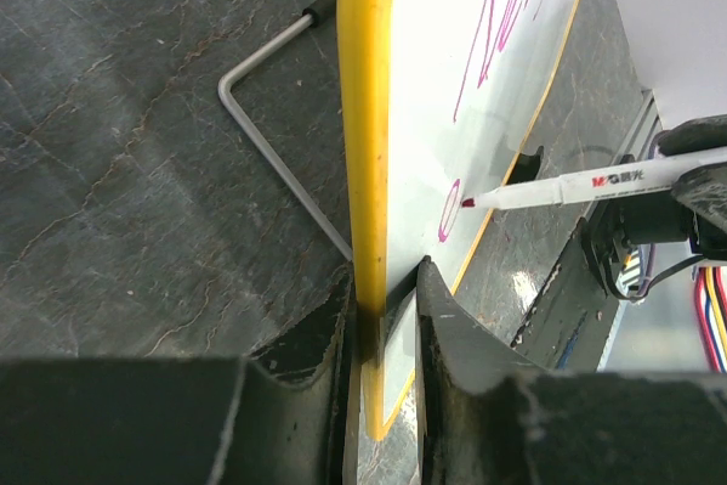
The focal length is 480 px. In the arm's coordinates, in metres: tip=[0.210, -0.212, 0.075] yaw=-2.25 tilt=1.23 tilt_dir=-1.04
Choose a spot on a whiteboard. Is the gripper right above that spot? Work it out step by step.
Whiteboard: pixel (443, 30)
Going straight down, the gripper lands at: (268, 286)
Offset right in the image ≈ -0.046 m (measured parallel to the ground, though from here the point appears right of the landing spot)
Offset up in the image ≈ 0.036 m
Image right, in the arm's axes = (cos(yaw), sin(yaw)) = (cos(-2.25), sin(-2.25)) = (-0.628, -0.778)
Image up, in the arm's axes = (-sin(yaw), cos(yaw)) = (0.778, -0.628)
Move = offset right × image right + offset up × image up = -0.046 × (-0.628, -0.778) + 0.036 × (0.778, -0.628) = (0.057, 0.013) m
Goal = tip + move = (0.210, -0.212) + (0.057, 0.013) = (0.267, -0.199) m
Length of the move = √(0.057² + 0.013²) = 0.058 m
Lined up (within 0.02 m)? 0.058 ≥ 0.02, so no
